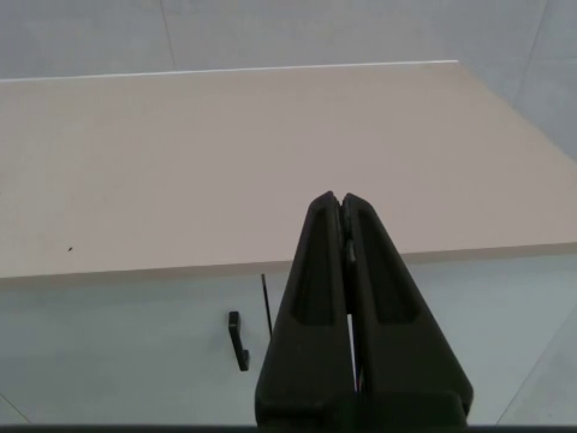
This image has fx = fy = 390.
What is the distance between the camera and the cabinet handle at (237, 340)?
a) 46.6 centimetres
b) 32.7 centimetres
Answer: a
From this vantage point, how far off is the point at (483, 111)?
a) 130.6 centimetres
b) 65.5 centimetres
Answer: b
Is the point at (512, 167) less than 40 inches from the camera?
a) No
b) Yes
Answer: b
